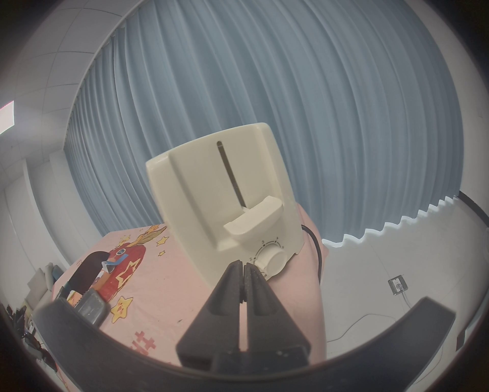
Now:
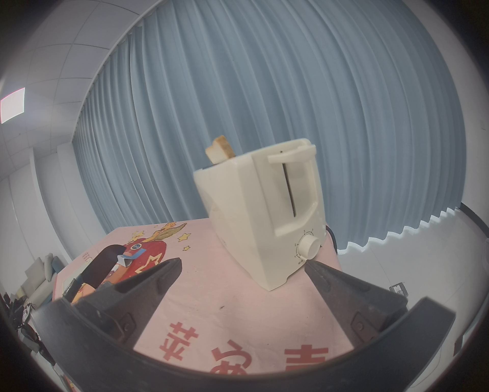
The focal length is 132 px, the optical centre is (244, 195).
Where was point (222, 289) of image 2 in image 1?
[184, 300]
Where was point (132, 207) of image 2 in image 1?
[125, 210]
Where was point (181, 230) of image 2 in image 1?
[161, 233]
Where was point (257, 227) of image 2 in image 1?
[188, 241]
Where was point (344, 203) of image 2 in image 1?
[338, 195]
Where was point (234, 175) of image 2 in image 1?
[151, 179]
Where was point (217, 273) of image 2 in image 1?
[183, 282]
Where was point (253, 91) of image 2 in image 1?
[235, 83]
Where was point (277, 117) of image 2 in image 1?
[262, 109]
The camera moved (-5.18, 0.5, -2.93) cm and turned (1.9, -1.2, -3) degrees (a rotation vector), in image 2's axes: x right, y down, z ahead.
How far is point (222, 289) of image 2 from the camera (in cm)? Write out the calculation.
Match in image 1: (184, 300)
Lens distortion: too large to triangulate
Depth by eye ~ 16.4 cm
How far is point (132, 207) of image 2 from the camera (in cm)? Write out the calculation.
Match in image 1: (125, 210)
Lens distortion: too large to triangulate
Depth by eye ~ 138.2 cm
